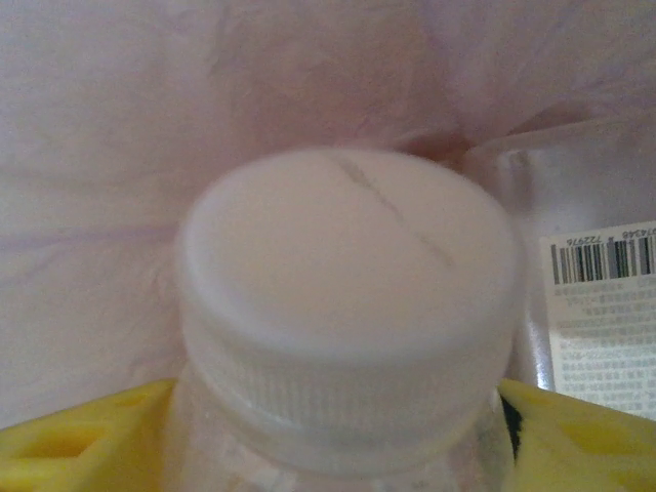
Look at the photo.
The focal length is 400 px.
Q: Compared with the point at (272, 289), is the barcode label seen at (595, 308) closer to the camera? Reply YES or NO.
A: NO
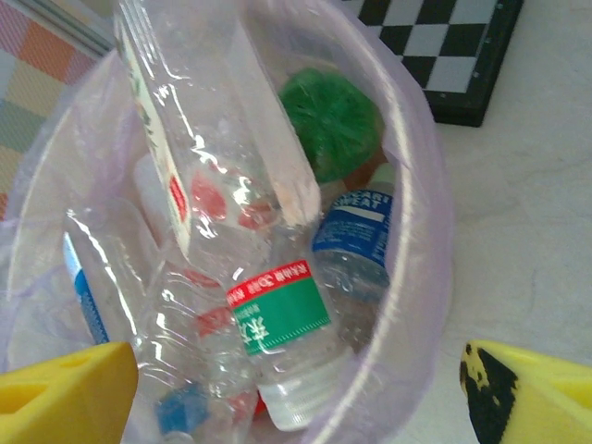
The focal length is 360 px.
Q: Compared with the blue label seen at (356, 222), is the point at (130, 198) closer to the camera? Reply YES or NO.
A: NO
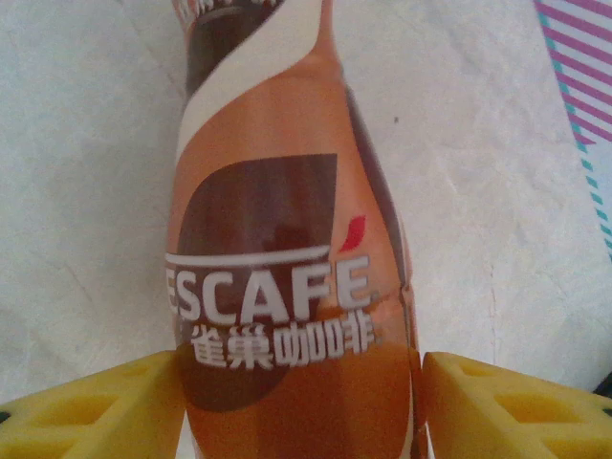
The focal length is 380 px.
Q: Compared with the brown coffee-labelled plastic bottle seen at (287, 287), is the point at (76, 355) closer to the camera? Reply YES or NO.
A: NO
